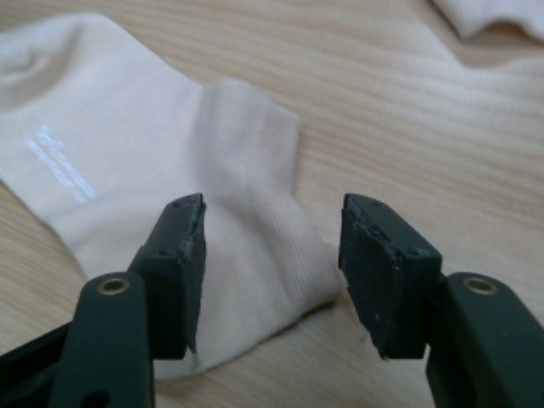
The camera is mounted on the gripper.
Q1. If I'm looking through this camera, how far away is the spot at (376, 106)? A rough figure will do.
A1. About 15 cm from the camera.

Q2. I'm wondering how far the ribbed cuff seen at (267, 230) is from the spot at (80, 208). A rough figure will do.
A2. About 7 cm, straight-line.

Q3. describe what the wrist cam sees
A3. Two black gripper fingers reach in from the bottom over a light wood-grain surface. A pale beige fabric item that looks like a sock, with a ribbed edge and some white lettering, lies on the left and runs between the fingers. Part of another pale fabric piece shows at the top right corner.

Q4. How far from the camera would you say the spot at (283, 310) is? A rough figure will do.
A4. Around 11 cm.

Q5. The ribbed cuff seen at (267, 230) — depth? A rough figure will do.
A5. I'd say 12 cm.

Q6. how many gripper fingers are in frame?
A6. Two

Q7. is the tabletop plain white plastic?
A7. No, it's light brown with a wood grain pattern.

